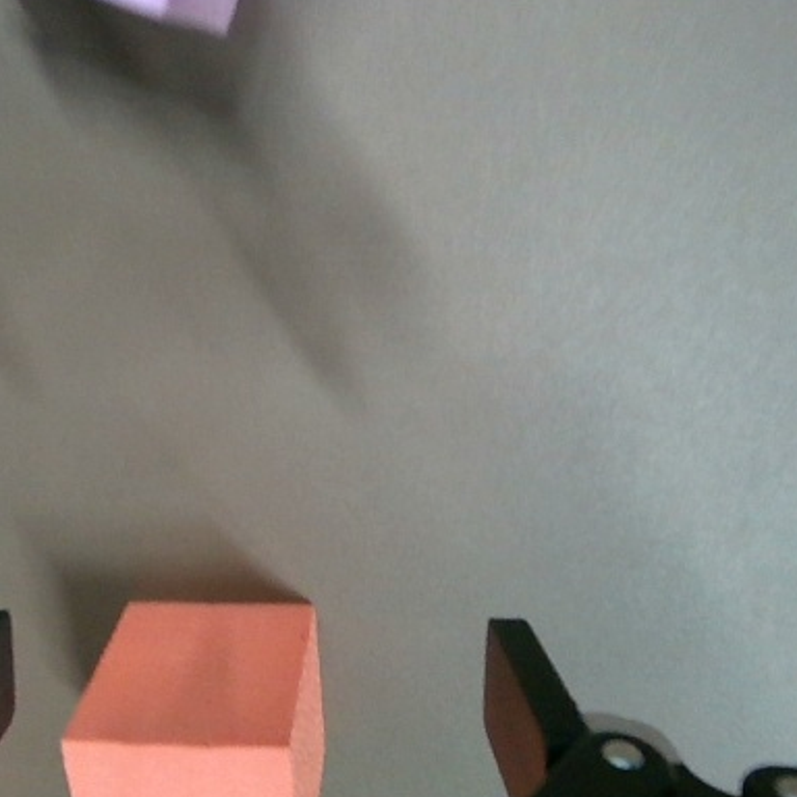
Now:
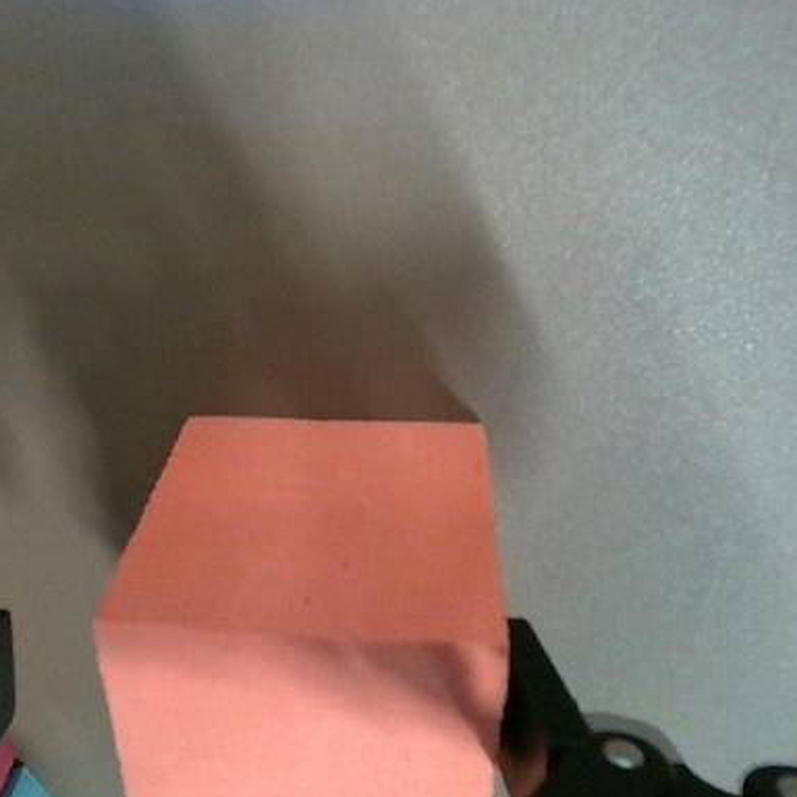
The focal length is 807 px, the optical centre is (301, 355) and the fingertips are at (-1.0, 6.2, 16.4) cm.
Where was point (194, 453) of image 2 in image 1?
[129, 628]
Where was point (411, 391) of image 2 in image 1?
[268, 587]
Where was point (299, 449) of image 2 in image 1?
[195, 625]
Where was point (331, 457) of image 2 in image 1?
[213, 631]
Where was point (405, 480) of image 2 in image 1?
[256, 645]
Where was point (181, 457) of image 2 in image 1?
[121, 632]
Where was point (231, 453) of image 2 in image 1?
[152, 628]
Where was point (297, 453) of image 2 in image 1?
[193, 628]
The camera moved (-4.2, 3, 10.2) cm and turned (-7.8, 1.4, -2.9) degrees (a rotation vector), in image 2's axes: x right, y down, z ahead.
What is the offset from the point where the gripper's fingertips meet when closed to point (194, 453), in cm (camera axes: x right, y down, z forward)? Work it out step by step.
In image 1: (129, 628)
Lens distortion: small
Without the rotation = (129, 628) rotated by (7.8, -1.4, 2.9) degrees = (104, 502)
Disparity in x = 104 - 194 = -90 px
Pixels from centre = 104 - 301 = -197 px
Depth = (focal length · move right - pixels from centre · move ahead) / disparity = (807 · (-4.2) - (-197) · 10.2) / (-90) = (-3389.4 - (-2009.4)) / (-90) = -1380 / (-90) = 15.3 cm
Right of the camera = (x - centre x) · depth / focal length = (194 - 301) · 15.3 / 807 = -2.0 cm
Down from the camera = (y - centre y) · depth / focal length = (453 - 355) · 15.3 / 807 = 1.9 cm
From the fingertips = (right, down, depth) - fingertips = (-2.0, 1.9, 15.3) - (-1.0, 6.2, 16.4) = (-1.0, -4.3, -1.1) cm
Would the fingertips close on that exact spot? no
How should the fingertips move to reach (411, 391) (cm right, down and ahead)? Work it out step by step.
In image 1: (268, 587)
Lens distortion: small
Without the rotation = (268, 587) rotated by (7.8, -1.4, 2.9) degrees = (241, 470)
Disparity in x = 241 - 411 = -170 px
Pixels from centre = 241 - 301 = -60 px
Depth = (focal length · move right - pixels from centre · move ahead) / disparity = (807 · (-4.2) - (-60) · 10.2) / (-170) = (-3389.4 - (-612)) / (-170) = -2777.4 / (-170) = 16.3 cm
Right of the camera = (x - centre x) · depth / focal length = (411 - 301) · 16.3 / 807 = 2.2 cm
Down from the camera = (y - centre y) · depth / focal length = (391 - 355) · 16.3 / 807 = 0.7 cm
From the fingertips = (right, down, depth) - fingertips = (2.2, 0.7, 16.3) - (-1.0, 6.2, 16.4) = (3.2, -5.5, -0.1) cm
Would the fingertips close on that exact spot? no
